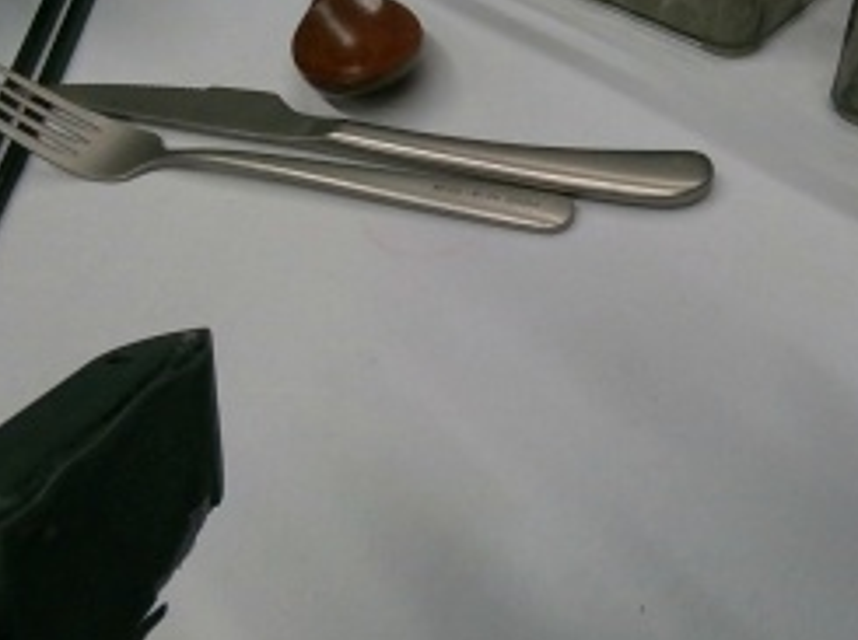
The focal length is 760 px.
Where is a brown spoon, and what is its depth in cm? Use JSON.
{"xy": [358, 36], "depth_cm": 23.0}
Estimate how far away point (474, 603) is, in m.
0.14
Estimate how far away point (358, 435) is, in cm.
16.6
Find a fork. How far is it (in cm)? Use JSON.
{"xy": [103, 148], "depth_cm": 23.6}
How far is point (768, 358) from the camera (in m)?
0.17
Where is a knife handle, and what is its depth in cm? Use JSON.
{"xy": [632, 176], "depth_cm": 19.8}
